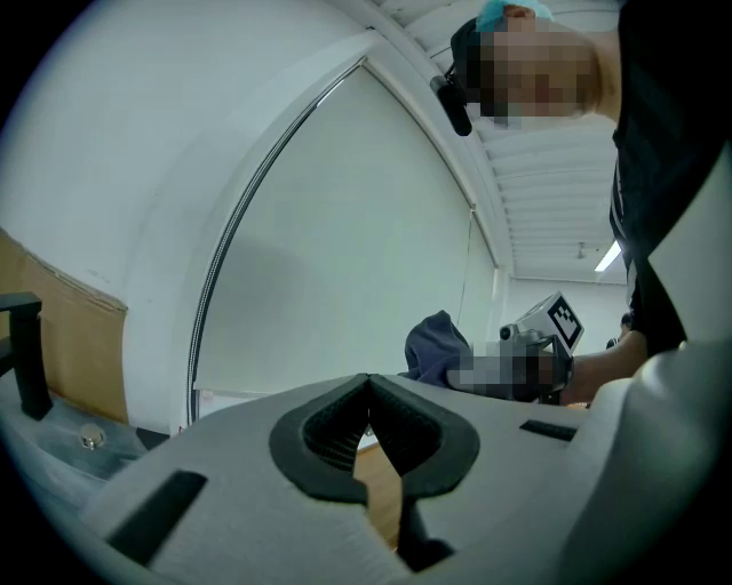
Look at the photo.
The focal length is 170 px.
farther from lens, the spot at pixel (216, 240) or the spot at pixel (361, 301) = the spot at pixel (361, 301)
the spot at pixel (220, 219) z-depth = 38cm
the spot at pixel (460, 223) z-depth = 161cm
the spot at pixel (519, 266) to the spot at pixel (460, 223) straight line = 339cm
